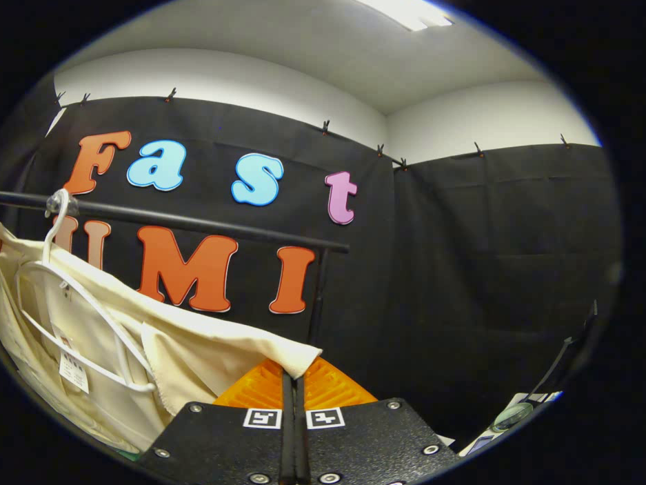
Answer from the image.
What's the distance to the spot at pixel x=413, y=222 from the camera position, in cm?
The camera's distance to the spot at pixel x=413, y=222 comes out to 119.9 centimetres.
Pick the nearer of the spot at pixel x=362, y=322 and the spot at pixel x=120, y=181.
Depth-wise, of the spot at pixel x=362, y=322 and the spot at pixel x=120, y=181, the nearer is the spot at pixel x=120, y=181.
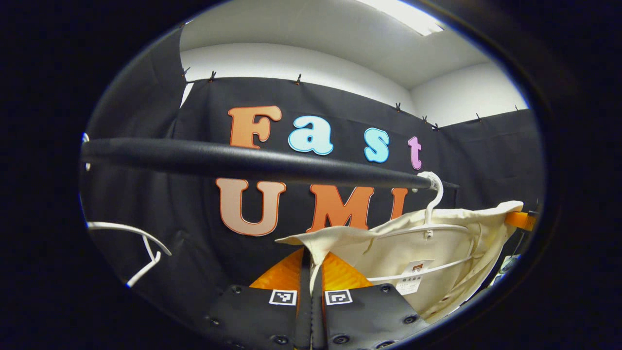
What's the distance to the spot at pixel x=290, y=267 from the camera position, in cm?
The camera's distance to the spot at pixel x=290, y=267 comes out to 10.2 centimetres.
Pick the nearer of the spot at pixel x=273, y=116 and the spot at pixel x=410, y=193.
Depth-wise, of the spot at pixel x=273, y=116 and the spot at pixel x=410, y=193, the nearer is the spot at pixel x=273, y=116.
